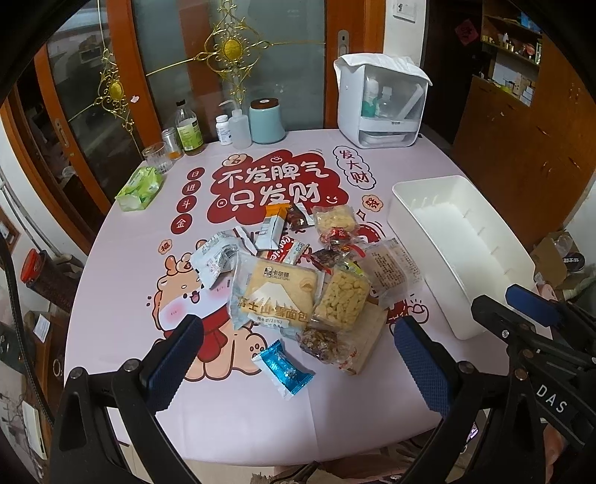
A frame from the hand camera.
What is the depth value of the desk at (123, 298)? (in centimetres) 36.3 cm
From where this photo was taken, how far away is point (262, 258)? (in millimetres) 375 mm
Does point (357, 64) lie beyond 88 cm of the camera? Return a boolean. False
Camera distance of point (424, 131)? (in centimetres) 240.7 cm
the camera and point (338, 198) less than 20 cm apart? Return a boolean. False
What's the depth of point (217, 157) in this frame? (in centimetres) 63.8 cm
